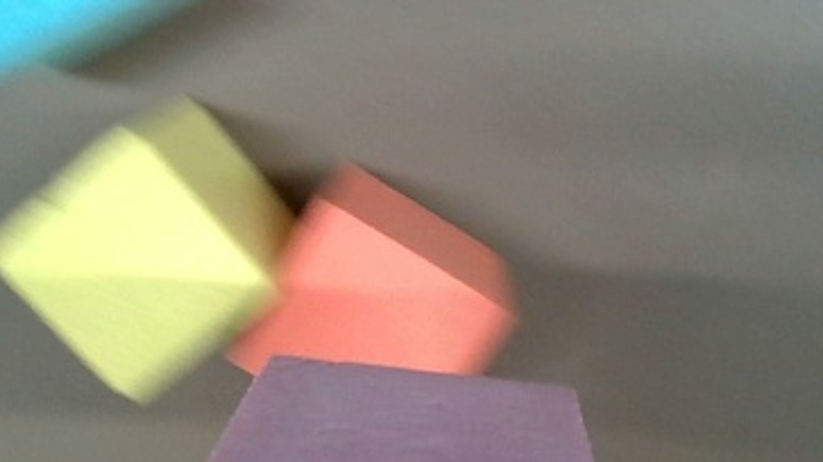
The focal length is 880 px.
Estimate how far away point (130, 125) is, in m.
0.299
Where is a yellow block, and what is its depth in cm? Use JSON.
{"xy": [141, 254], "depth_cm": 24.8}
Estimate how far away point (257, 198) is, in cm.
28.2
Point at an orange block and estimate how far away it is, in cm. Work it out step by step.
Location: (384, 284)
Edges: (281, 257), (484, 368)
Apparent size = √((484 - 281)² + (368 - 257)²) = 231 px
Actual size ≈ 6.9 cm
Depth = focal length · actual size / apparent size = 880 · 6.9 / 231 = 26.3 cm
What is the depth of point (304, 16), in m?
0.288
